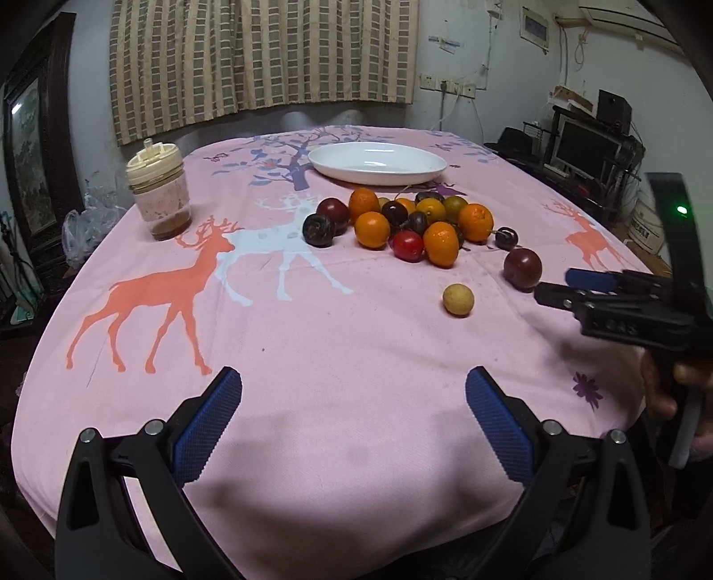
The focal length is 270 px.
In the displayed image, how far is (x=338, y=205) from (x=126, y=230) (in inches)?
13.72

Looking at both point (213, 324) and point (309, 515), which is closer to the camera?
point (309, 515)

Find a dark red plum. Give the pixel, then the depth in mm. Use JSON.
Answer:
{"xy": [522, 269], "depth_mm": 223}

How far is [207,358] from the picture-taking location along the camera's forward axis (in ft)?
0.58

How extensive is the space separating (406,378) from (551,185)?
126.9 cm

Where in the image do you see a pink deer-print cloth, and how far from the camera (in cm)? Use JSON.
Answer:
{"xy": [312, 339], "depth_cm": 19.4}

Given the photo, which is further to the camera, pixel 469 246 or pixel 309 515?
pixel 469 246

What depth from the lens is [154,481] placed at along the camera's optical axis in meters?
0.04

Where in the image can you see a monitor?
(584, 147)

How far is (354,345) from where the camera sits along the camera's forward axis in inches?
7.44

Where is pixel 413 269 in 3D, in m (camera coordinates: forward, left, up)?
(0.255, -0.058, 0.023)

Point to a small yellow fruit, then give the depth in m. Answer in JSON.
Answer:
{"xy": [458, 300], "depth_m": 0.205}

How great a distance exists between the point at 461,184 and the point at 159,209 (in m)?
0.48

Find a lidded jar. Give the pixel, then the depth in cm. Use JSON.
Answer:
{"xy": [158, 196], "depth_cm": 26.3}

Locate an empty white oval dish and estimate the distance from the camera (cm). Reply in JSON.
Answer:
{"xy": [377, 163], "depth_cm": 50.8}

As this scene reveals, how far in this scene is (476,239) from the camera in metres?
0.30

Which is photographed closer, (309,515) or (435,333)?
(309,515)

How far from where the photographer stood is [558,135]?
3.621 ft

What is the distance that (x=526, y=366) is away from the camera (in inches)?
6.50

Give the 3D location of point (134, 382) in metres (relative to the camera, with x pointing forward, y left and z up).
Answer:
(0.153, 0.168, -0.068)

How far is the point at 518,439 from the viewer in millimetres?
64

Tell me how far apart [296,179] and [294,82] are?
90.0cm

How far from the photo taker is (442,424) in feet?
0.46
